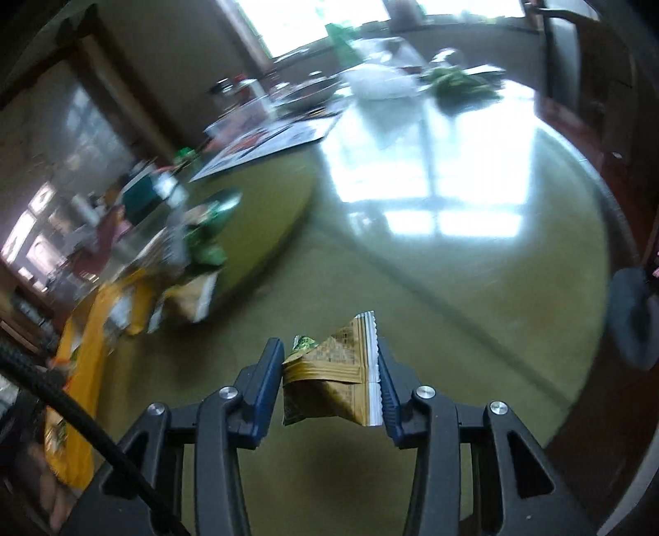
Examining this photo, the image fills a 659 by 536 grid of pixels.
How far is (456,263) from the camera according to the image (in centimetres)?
15.7

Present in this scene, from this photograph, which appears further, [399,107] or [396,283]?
[399,107]

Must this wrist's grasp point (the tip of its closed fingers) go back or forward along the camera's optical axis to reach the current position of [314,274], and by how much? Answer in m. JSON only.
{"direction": "forward", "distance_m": 0.074}

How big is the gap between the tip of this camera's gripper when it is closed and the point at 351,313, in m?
0.046

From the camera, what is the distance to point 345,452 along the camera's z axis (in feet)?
0.395

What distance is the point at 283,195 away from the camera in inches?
10.41

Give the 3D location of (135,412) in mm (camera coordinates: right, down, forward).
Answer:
(-218, 152, 199)

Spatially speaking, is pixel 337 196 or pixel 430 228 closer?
pixel 430 228

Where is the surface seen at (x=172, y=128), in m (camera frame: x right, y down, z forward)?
(-1.101, -1.078, 1.341)

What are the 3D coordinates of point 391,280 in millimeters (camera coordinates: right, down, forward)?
(45, 1, 171)

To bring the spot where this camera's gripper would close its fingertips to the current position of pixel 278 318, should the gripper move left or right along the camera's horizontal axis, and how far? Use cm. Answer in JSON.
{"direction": "left", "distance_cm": 3.8}

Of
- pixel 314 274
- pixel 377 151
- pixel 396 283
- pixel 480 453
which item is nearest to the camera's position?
pixel 480 453

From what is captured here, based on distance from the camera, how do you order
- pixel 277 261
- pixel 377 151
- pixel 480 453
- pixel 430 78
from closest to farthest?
1. pixel 480 453
2. pixel 277 261
3. pixel 377 151
4. pixel 430 78

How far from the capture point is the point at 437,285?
6.09 inches

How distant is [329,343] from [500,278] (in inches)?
4.71

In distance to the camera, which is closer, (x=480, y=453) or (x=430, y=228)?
(x=480, y=453)

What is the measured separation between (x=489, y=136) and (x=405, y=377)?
0.912 ft

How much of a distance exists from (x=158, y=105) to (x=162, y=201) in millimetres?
1483

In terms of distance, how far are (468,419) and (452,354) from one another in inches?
2.63

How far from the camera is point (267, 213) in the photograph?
256mm

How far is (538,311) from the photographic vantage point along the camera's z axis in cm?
11.4

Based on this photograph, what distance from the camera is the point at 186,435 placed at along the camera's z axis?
6.1cm

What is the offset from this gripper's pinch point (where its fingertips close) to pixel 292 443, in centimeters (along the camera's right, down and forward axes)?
(-2.2, 6.6, 0.5)

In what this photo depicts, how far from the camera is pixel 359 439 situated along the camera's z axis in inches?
4.81

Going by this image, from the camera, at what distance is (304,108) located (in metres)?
0.445

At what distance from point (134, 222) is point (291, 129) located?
0.433m

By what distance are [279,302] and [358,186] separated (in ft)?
0.443
